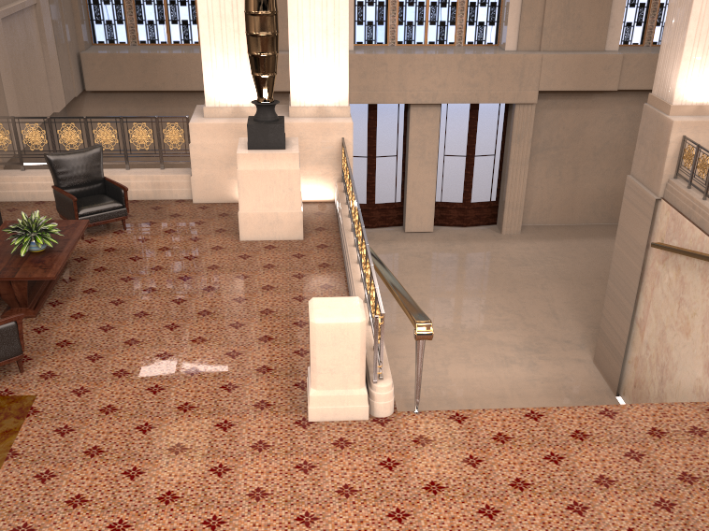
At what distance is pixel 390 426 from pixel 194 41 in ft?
42.8

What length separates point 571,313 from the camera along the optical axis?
1455 centimetres

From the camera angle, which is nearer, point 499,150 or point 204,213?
point 204,213

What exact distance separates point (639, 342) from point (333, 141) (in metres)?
5.01

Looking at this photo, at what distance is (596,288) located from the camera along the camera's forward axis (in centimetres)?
1556

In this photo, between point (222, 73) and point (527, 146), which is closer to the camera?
point (222, 73)

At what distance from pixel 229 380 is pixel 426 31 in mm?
12501

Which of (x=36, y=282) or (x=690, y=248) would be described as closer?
(x=36, y=282)

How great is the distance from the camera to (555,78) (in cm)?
1692

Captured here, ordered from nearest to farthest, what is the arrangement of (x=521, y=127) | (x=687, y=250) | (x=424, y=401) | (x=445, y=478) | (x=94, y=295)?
1. (x=445, y=478)
2. (x=94, y=295)
3. (x=687, y=250)
4. (x=424, y=401)
5. (x=521, y=127)

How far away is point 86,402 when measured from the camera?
6.12 meters

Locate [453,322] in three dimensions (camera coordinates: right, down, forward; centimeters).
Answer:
(170, 97, 1419)

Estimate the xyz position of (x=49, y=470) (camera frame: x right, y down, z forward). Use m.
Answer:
(-2.02, 1.35, 5.33)

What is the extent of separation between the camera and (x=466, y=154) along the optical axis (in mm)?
17873

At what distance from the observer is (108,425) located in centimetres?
583

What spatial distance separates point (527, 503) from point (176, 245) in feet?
17.6

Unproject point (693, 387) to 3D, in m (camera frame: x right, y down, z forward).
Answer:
(4.06, 1.45, 9.73)

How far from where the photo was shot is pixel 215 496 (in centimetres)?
509

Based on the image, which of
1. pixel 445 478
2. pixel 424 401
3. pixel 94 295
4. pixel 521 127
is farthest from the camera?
pixel 521 127

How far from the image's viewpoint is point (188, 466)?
5.38 metres

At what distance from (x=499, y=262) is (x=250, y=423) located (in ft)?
37.7

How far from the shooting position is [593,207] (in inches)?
736

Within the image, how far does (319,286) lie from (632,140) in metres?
12.2
